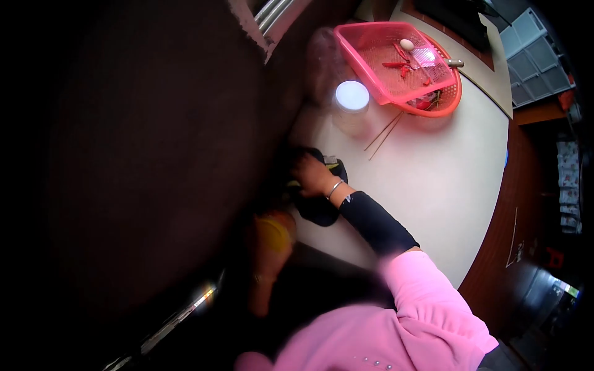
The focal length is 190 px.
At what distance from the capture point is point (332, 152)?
514 millimetres

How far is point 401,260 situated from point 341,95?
1.068 feet

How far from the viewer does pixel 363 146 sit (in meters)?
0.505

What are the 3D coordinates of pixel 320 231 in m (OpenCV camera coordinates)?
(0.040, 0.115, 0.514)

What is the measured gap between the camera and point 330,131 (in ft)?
1.672

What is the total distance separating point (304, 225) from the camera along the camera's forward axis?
0.523 m

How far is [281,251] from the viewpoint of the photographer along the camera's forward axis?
1.224 feet

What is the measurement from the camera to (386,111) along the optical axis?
1.592 ft

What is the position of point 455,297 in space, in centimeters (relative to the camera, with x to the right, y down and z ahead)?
(18.1, 13.1, 14.7)

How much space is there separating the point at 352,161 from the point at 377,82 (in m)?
0.240

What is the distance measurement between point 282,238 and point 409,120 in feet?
1.590

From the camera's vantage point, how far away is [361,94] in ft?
1.137

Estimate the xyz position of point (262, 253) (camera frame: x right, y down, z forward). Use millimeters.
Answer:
(-84, 126, 354)

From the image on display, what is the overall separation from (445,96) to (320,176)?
0.478 m

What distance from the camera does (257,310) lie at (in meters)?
0.314

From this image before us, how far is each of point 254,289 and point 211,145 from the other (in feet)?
0.897

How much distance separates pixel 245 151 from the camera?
1.026 ft

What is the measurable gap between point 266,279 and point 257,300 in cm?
4.8
